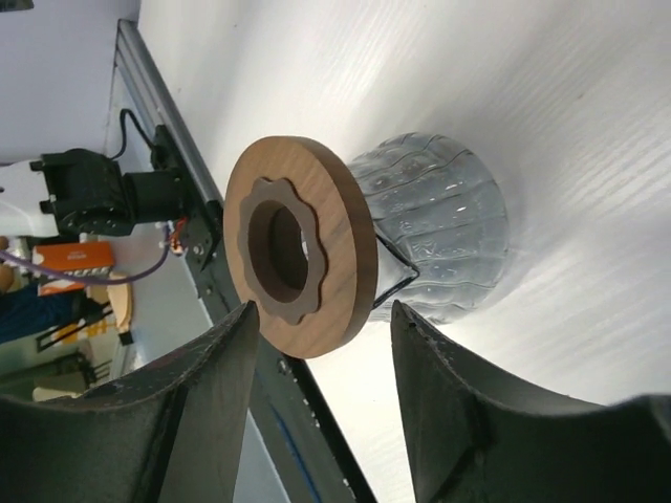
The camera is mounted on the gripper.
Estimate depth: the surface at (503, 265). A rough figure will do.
approximately 21 centimeters
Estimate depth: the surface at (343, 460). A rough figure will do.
approximately 36 centimeters
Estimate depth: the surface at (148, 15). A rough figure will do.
approximately 53 centimeters
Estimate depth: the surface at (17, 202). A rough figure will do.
approximately 39 centimeters
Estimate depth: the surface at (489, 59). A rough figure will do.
approximately 20 centimeters
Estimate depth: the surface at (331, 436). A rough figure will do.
approximately 37 centimeters
